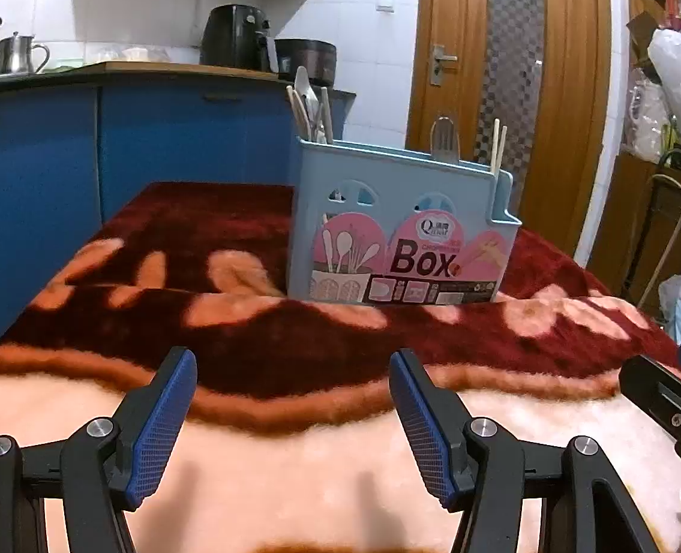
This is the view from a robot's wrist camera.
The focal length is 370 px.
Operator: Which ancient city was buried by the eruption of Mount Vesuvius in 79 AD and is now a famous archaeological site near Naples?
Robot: The city was Pompeii.
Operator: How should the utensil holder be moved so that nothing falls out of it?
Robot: Keep it upright
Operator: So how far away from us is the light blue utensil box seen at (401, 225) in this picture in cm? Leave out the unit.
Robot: 25.5
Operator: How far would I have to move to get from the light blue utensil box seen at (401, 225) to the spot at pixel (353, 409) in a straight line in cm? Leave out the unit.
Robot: 13.2
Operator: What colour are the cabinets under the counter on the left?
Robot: Blue
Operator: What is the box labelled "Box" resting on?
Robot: A fuzzy, patterned blanket
